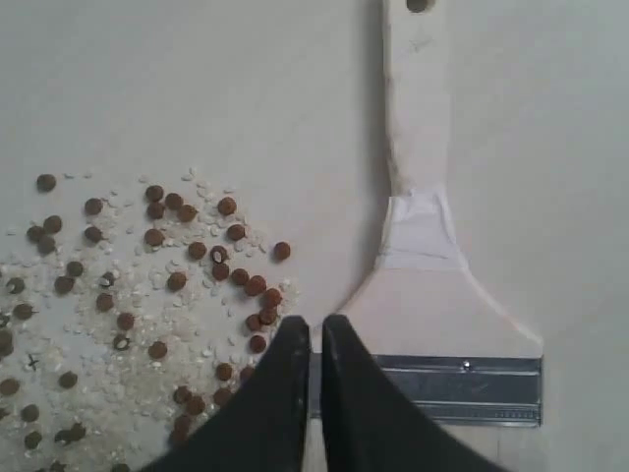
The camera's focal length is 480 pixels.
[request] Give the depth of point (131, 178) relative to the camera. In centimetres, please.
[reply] 22.6
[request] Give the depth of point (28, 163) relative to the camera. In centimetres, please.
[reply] 23.1
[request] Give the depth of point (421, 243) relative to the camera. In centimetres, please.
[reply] 20.0
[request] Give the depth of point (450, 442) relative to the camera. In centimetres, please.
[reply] 6.9
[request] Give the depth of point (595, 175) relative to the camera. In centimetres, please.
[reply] 20.1
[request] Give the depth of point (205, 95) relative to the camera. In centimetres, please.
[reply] 22.0
